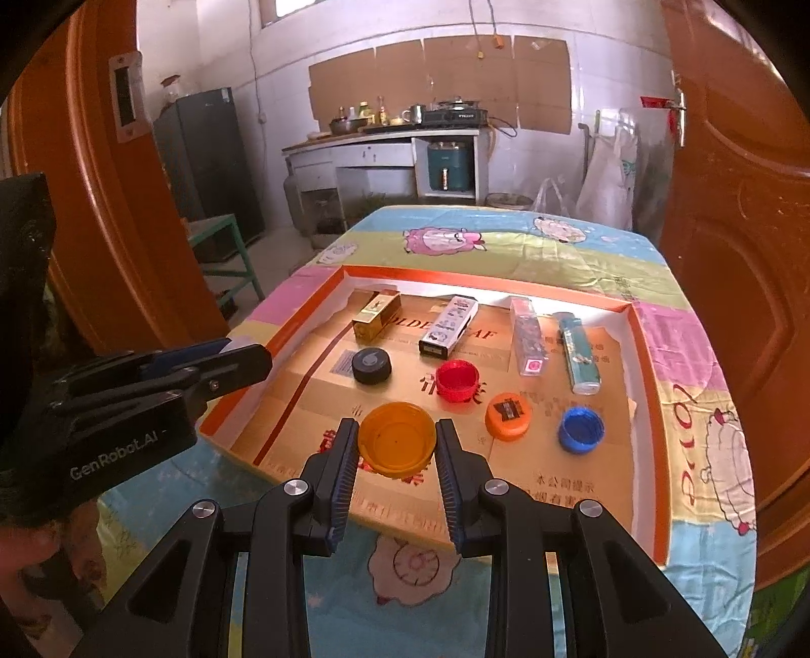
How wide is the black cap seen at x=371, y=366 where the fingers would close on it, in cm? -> 2.9 cm.
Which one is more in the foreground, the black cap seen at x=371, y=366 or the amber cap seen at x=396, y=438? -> The amber cap.
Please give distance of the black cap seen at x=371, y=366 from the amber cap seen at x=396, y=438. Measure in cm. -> 11.9 cm.
